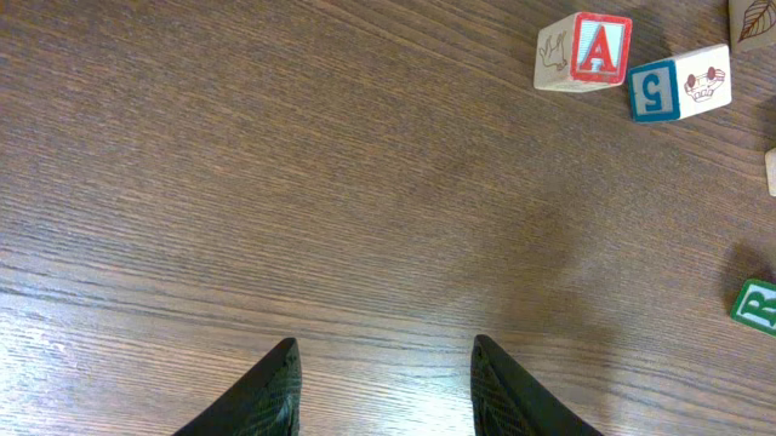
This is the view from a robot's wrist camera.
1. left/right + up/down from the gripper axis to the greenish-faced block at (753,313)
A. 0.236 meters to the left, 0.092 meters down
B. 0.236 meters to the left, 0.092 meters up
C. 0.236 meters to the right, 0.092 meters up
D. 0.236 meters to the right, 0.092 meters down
D.
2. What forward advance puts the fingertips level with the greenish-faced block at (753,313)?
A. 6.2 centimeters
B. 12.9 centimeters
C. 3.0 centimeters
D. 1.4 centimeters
B.
